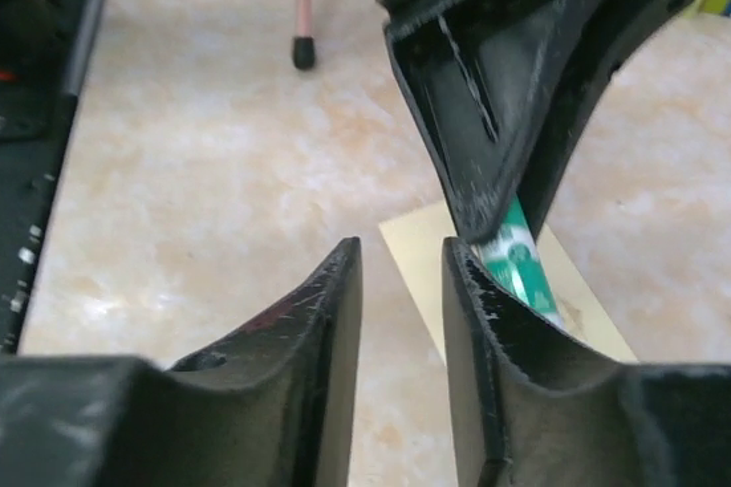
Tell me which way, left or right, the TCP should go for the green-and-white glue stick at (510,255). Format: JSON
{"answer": "right"}
